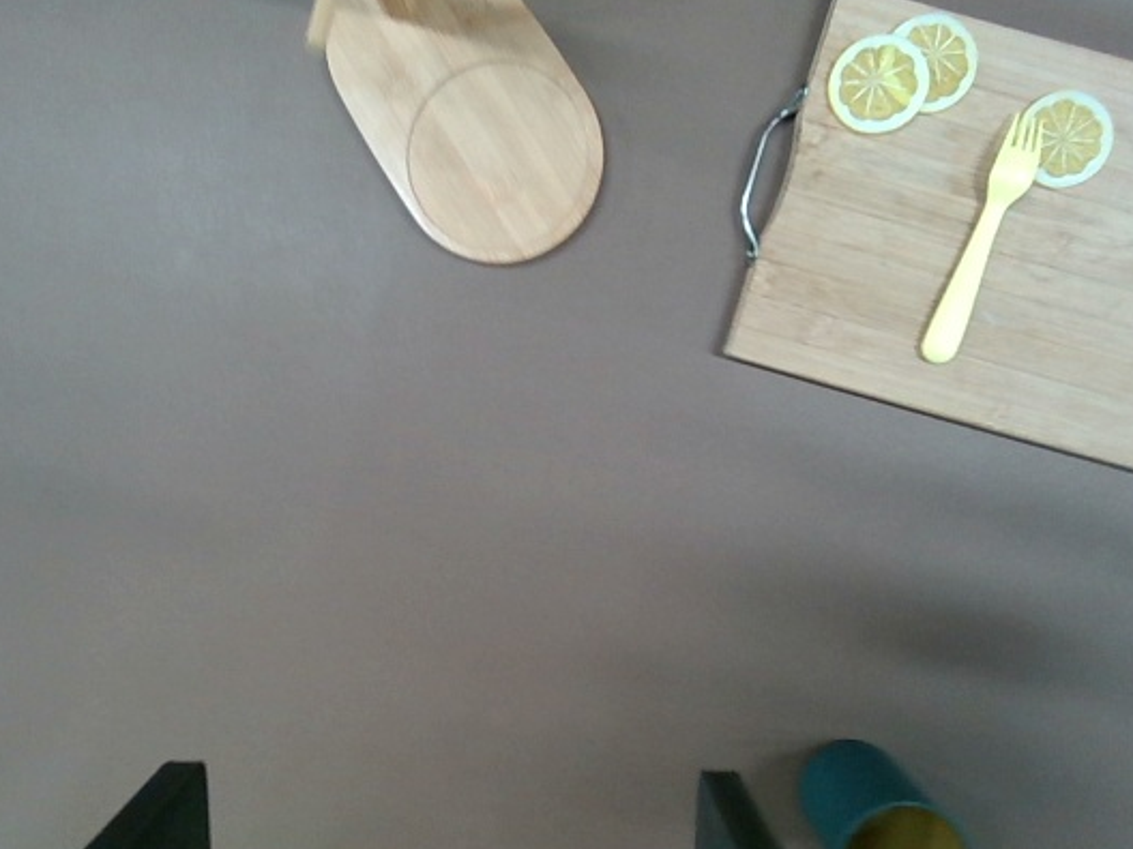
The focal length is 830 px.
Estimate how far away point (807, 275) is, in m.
0.541
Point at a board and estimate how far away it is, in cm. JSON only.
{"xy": [1078, 339], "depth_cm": 54.1}
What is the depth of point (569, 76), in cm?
53.5
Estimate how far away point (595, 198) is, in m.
0.553
